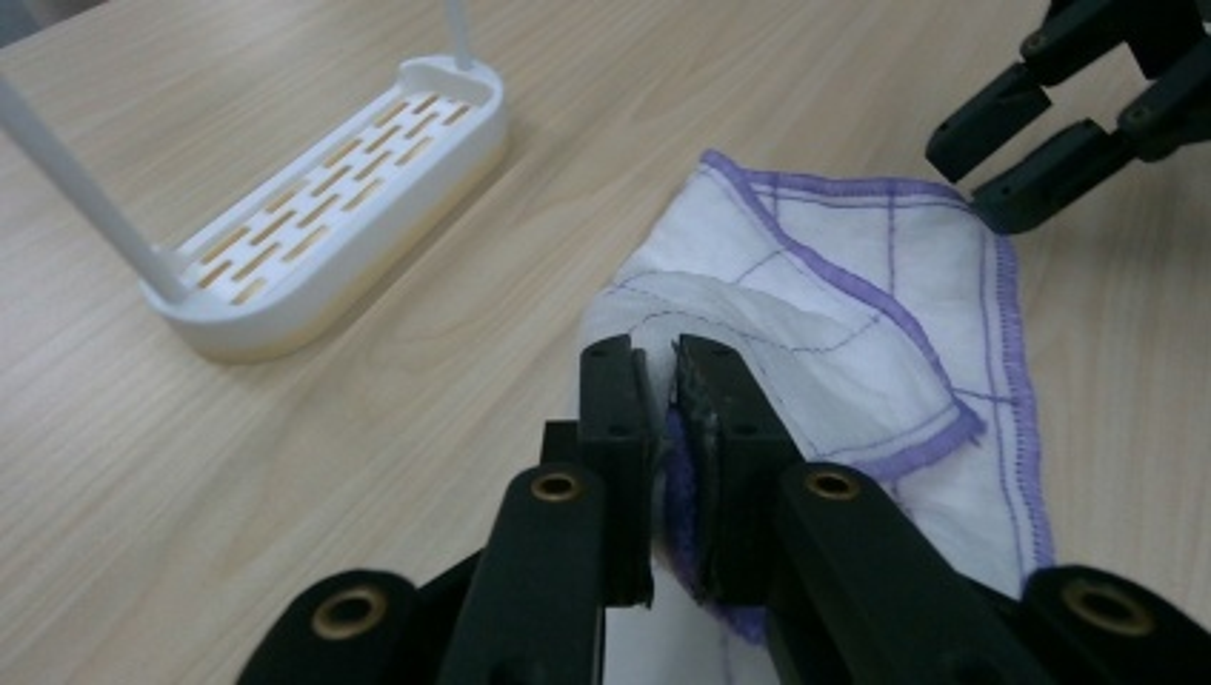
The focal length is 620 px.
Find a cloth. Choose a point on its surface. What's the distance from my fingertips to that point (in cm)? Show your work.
Where the fingertips would meet: at (658, 384), depth ≈ 11.4 cm
Cloth: at (846, 278), depth ≈ 21.7 cm
Ahead = object depth - fingertip depth = 21.7 - 11.4 = 10.3 cm
Right of the fingertips ≈ 7.5 cm
Down from the fingertips ≈ -3.0 cm
Straight-line distance = sqrt(ahead^2 + right^2 + down^2) = sqrt(10.3^2 + 7.5^2 + (-3.0)^2) = 13.1 cm
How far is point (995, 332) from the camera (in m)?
0.21
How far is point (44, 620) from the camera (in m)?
0.17
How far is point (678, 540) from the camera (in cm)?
8.7
